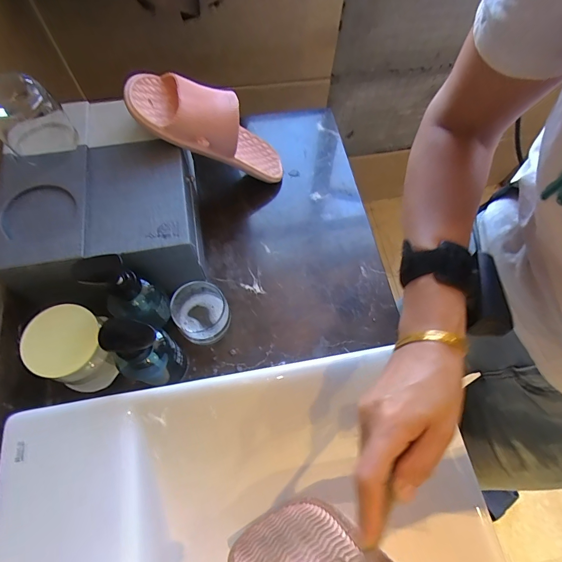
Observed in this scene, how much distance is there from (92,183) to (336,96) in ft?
2.422

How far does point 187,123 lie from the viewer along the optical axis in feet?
1.518

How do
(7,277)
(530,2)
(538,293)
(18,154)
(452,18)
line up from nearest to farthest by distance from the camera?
(530,2)
(538,293)
(7,277)
(18,154)
(452,18)

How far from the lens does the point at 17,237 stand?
1.374ft

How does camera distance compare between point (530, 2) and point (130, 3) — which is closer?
point (530, 2)

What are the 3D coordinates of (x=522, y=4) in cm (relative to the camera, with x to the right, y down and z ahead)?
(13.8, -15.7, 20.4)

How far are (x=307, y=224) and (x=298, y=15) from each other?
503mm

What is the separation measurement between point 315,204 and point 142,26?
0.459 meters

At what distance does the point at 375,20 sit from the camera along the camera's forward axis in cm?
79.9

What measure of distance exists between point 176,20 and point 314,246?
0.516 meters

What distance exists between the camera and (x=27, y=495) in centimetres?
32.0

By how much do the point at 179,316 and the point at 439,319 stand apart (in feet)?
1.142

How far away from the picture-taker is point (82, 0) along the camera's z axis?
57.9 cm

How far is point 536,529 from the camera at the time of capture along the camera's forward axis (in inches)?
39.16

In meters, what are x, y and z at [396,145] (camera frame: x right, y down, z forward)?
(0.368, -0.433, 1.146)

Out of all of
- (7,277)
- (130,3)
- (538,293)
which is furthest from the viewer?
(130,3)

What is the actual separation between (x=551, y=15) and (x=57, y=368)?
0.506 metres

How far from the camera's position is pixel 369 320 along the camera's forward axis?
52.3 cm

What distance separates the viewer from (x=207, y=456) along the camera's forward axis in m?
0.371

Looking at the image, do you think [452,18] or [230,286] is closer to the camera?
[230,286]

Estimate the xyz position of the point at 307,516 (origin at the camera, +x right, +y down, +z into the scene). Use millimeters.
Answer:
(25, 221, 337)

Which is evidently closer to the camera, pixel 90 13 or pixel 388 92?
pixel 90 13

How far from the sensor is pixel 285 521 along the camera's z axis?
1.146ft
